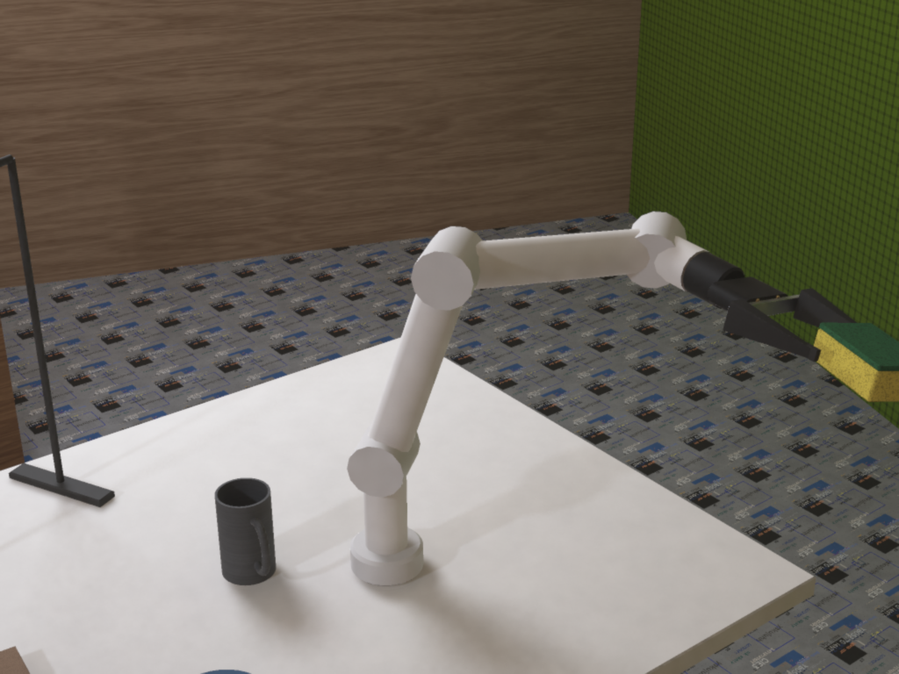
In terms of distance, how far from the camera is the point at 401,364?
4.867ft

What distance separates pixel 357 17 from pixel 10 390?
1.96 metres

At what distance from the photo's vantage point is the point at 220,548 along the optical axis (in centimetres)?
160.3

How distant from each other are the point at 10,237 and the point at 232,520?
11.085ft

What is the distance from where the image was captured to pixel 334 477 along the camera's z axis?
182.4 centimetres

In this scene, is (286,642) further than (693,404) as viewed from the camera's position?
No

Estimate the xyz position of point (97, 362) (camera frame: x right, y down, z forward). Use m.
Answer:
(-1.116, 0.082, 4.187)

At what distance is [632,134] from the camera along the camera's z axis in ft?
17.16

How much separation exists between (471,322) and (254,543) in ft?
9.50

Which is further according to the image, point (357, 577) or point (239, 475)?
point (239, 475)

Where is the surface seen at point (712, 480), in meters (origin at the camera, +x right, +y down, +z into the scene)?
(0.708, 0.387, 3.562)

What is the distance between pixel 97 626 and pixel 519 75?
3.74 m

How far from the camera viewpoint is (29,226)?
4.64 metres

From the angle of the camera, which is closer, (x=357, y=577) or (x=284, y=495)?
(x=357, y=577)

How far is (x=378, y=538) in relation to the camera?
1593mm

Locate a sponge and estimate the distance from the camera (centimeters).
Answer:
(861, 359), 131.5 centimeters

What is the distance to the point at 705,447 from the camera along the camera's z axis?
12.197 feet

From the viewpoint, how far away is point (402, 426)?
1.52m
